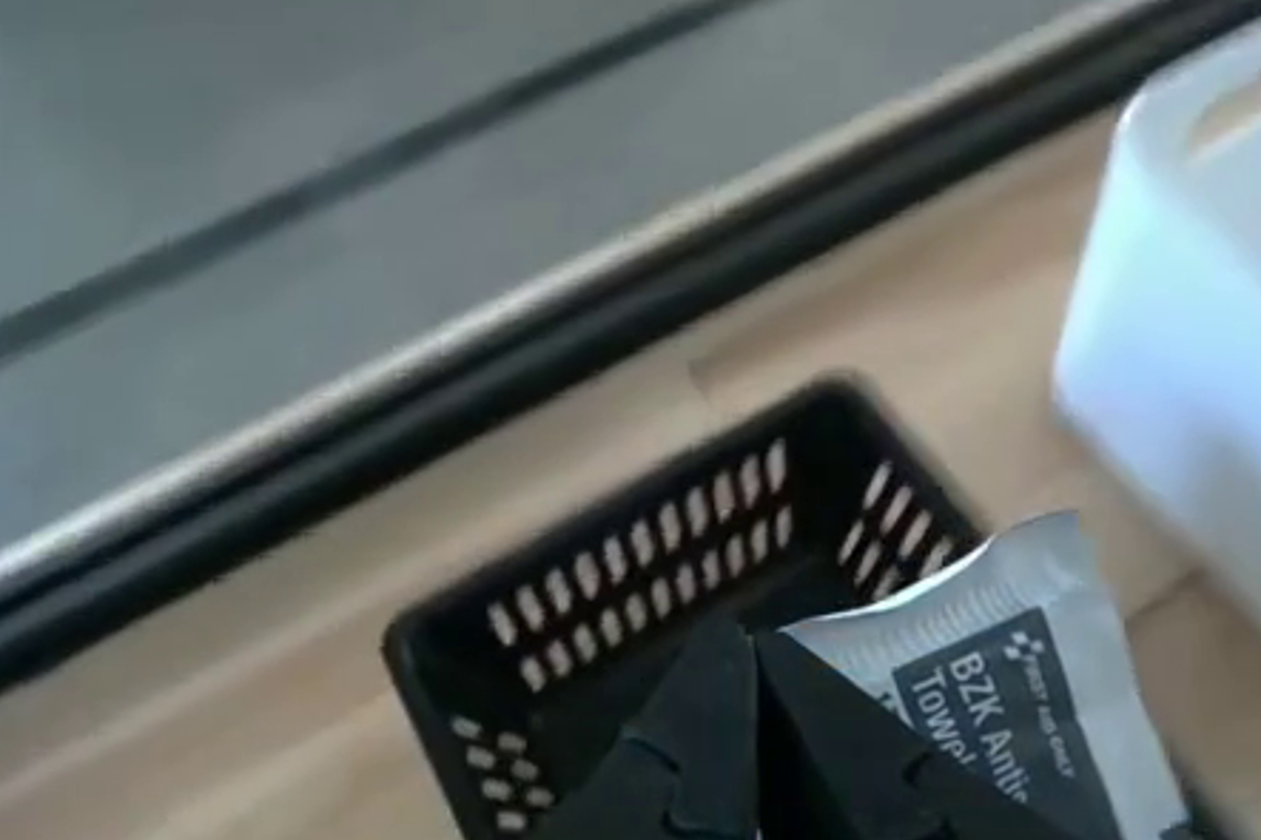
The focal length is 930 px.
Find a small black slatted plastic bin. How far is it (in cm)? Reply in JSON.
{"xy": [798, 516], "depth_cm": 22.1}
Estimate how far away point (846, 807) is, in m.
0.067
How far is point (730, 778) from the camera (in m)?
0.069
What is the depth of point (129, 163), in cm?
157.9
